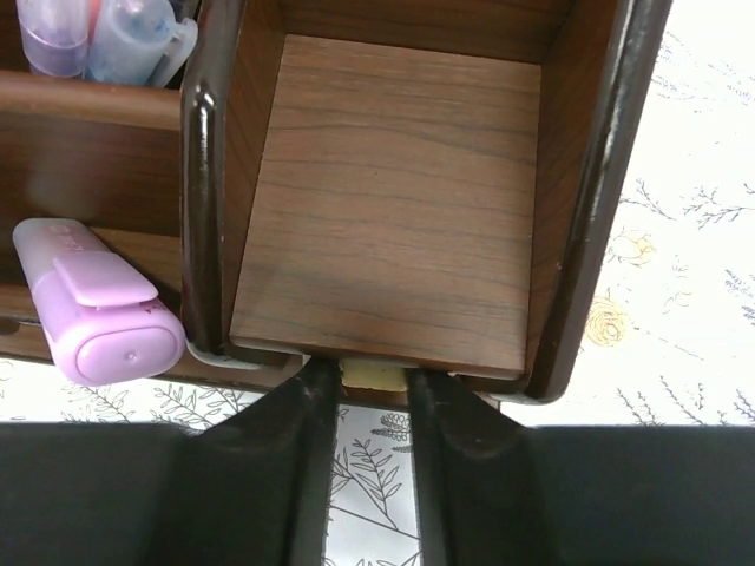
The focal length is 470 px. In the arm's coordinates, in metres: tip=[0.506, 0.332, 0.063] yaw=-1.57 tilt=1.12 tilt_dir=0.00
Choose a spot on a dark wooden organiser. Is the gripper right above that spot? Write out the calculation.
Dark wooden organiser: pixel (405, 168)
Where the gripper would land: (373, 347)
Error right in the image ≈ 0.008 m
Error up in the image ≈ 0.038 m
Image right, in the arm's axes = (cos(yaw), sin(yaw)) = (cos(-1.57), sin(-1.57)) = (0.001, -1.000)
Image up, in the arm's axes = (-sin(yaw), cos(yaw)) = (1.000, 0.001)
Move = error right × image right + error up × image up = 0.008 × (0.001, -1.000) + 0.038 × (1.000, 0.001) = (0.038, -0.008) m
Goal = tip + move = (0.506, 0.332) + (0.038, -0.008) = (0.544, 0.324) m
Distance to move = √(0.038² + (-0.008)²) = 0.039 m
Lined up (within 0.02 m)? 0.039 ≥ 0.02, so no
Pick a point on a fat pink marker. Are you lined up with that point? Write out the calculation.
Fat pink marker: pixel (111, 333)
Where the gripper would land: (373, 347)
Error right in the image ≈ -0.049 m
Error up in the image ≈ -0.005 m (measured parallel to the ground, though from here the point appears above the landing spot)
Image right, in the arm's axes = (cos(yaw), sin(yaw)) = (cos(-1.57), sin(-1.57)) = (0.001, -1.000)
Image up, in the arm's axes = (-sin(yaw), cos(yaw)) = (1.000, 0.001)
Move = error right × image right + error up × image up = -0.049 × (0.001, -1.000) + (-0.005) × (1.000, 0.001) = (-0.005, 0.049) m
Goal = tip + move = (0.506, 0.332) + (-0.005, 0.049) = (0.501, 0.381) m
Distance to move = √((-0.005)² + 0.049²) = 0.049 m
Lined up (within 0.02 m)? 0.049 ≥ 0.02, so no
